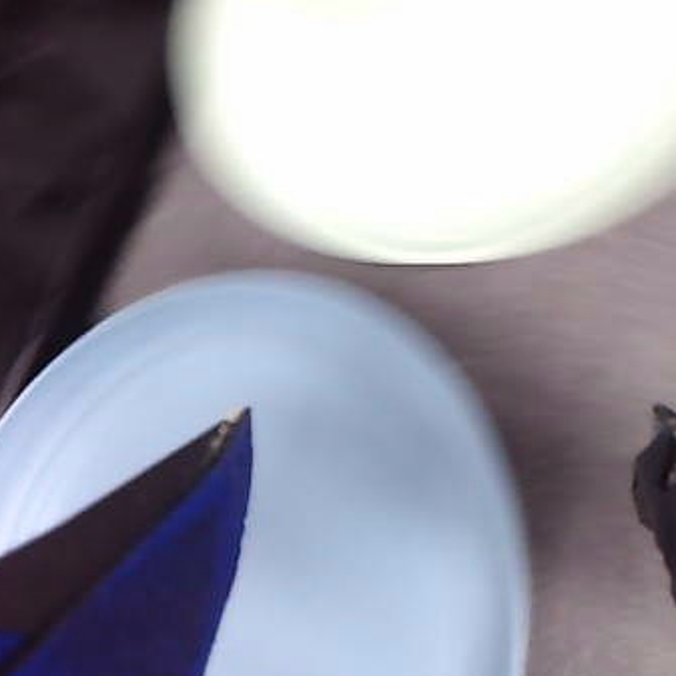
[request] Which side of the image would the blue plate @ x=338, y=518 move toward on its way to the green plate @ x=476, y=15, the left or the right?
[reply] right
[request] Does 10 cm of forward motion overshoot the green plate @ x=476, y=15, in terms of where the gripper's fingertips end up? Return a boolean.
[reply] false
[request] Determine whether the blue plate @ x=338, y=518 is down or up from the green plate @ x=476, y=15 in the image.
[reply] down
